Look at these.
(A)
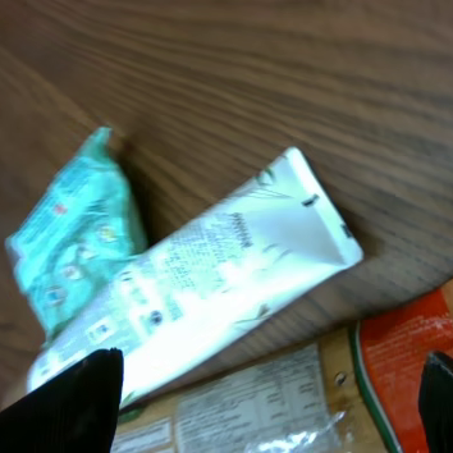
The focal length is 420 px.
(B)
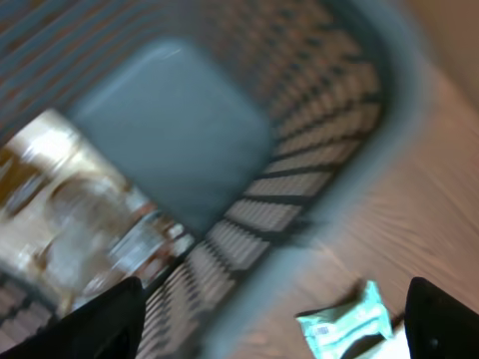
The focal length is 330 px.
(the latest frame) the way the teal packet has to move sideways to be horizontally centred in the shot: left.
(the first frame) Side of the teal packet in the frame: left.
